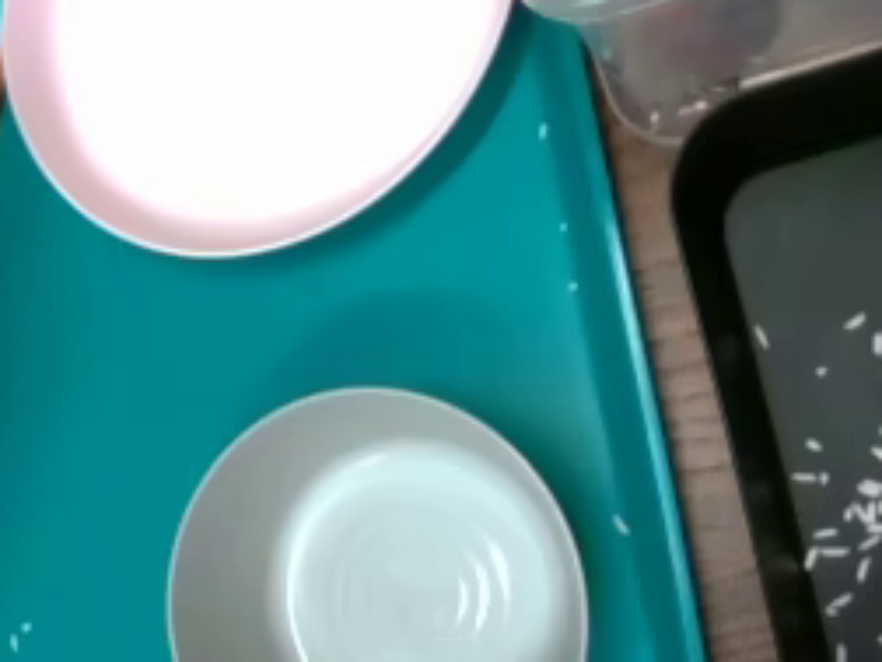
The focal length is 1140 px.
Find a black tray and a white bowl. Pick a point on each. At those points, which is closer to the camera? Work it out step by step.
Black tray: pixel (841, 166), depth ≈ 30.6 cm
White bowl: pixel (372, 579), depth ≈ 34.7 cm
Comparison: 30.6 < 34.7
Closer to the camera: black tray
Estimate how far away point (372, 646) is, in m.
0.35
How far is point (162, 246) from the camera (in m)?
0.37
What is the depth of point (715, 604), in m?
0.31
